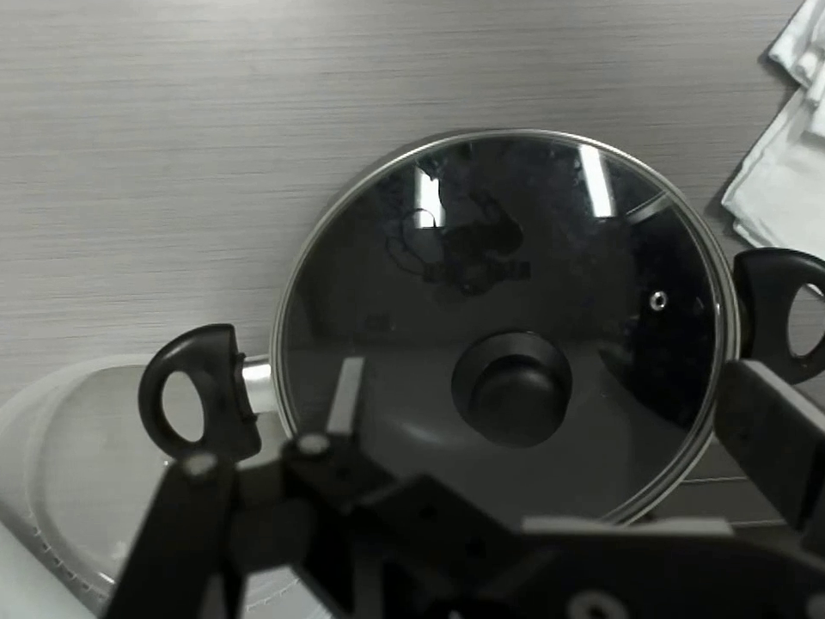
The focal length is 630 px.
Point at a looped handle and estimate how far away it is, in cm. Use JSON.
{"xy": [764, 301], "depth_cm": 32.6}
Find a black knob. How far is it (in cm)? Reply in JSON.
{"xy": [520, 400], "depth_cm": 28.7}
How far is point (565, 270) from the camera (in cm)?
31.1
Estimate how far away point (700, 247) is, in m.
0.306
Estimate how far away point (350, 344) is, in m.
0.335
